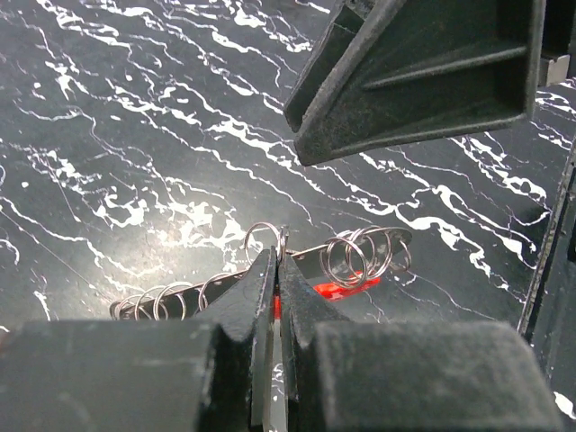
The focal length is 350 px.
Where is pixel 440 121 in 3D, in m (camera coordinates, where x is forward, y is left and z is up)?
(0.128, -0.058, 0.035)

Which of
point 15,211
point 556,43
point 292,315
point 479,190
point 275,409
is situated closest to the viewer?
point 292,315

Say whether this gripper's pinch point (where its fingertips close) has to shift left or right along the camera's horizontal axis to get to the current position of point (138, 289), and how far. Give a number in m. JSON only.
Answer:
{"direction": "left", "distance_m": 0.108}

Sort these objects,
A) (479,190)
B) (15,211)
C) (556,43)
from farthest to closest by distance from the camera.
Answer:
(479,190)
(15,211)
(556,43)

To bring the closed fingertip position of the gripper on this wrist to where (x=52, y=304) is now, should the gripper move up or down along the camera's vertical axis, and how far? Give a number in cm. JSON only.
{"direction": "down", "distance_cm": 4.5}

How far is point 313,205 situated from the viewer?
0.322 metres

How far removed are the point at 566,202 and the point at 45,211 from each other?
1.611 feet

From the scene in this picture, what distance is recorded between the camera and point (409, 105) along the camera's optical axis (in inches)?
4.96

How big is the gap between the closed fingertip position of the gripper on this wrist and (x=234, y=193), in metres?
0.180

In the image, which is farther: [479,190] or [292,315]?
[479,190]

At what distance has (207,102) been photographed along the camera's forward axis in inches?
14.63

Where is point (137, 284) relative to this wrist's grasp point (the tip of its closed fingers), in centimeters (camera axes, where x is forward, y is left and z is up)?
(12.1, 10.9, -3.2)

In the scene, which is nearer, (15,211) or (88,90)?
(15,211)

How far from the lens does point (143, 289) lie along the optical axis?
269 millimetres

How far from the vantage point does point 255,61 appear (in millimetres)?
411

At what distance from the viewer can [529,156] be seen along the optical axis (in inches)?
15.06

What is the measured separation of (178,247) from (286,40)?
0.300m

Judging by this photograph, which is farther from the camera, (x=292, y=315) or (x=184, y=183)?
(x=184, y=183)

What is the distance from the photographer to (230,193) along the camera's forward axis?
12.57 inches

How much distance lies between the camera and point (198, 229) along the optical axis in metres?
0.299

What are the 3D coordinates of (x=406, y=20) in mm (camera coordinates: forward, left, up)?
(110, -39, 62)

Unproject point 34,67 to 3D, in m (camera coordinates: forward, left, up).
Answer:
(0.371, 0.263, 0.161)

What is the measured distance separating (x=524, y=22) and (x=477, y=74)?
0.067 ft

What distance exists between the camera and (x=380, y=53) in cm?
11.5

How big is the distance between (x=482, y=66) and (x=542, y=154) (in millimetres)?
345

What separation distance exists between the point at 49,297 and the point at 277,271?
21.7 cm

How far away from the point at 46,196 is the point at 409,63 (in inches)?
12.03
